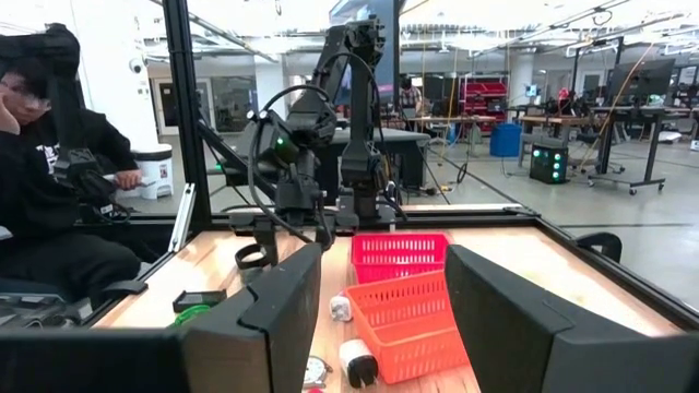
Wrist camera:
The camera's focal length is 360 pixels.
side offset from the jaws to the watch seen at (x=319, y=367):
Left: 0.043 meters.
the watch seen at (x=319, y=367) forward offset from fingertips along the approach axis:
0.185 meters.
side shift to align with the orange basket seen at (x=401, y=307):
Right: 0.053 meters.
measured depth of the orange basket seen at (x=401, y=307):
0.449 meters.
